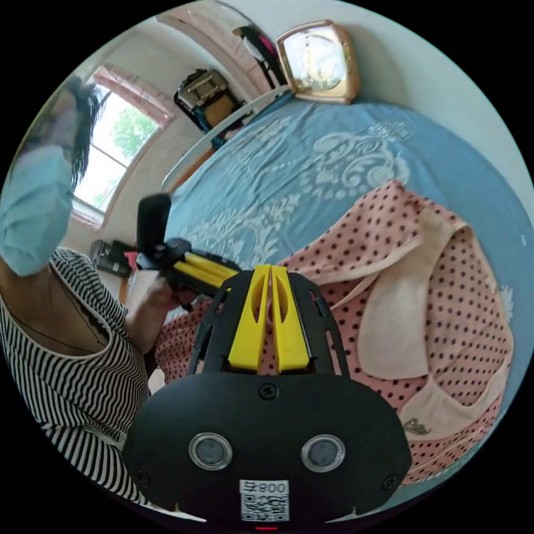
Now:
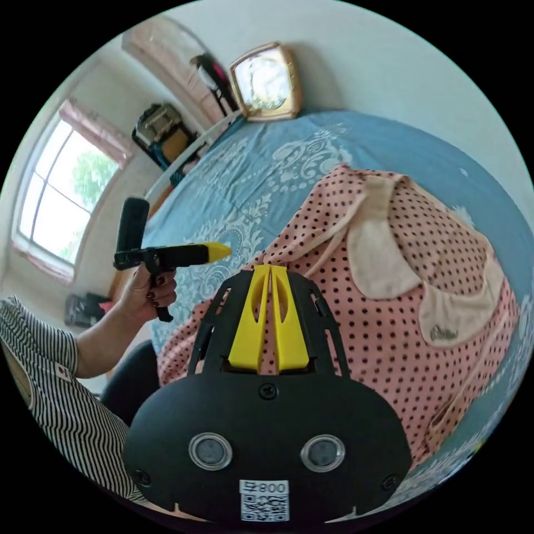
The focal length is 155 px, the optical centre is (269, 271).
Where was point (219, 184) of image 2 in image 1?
[249, 166]
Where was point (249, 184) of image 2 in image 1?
[280, 175]
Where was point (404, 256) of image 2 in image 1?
[426, 335]
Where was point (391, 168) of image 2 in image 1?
[454, 206]
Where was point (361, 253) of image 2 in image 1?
[380, 314]
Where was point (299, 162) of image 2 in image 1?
[343, 161]
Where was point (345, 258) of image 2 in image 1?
[359, 314]
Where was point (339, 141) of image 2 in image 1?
[397, 145]
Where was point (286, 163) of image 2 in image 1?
[327, 158]
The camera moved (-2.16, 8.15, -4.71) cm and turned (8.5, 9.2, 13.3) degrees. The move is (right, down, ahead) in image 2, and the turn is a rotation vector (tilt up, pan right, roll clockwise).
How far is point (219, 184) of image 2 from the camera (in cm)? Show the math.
In image 1: (249, 166)
Lens distortion: too large to triangulate
Depth ≈ 51.8 cm
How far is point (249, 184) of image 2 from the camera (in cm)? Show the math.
In image 1: (280, 175)
Lens distortion: too large to triangulate
Depth ≈ 43.4 cm
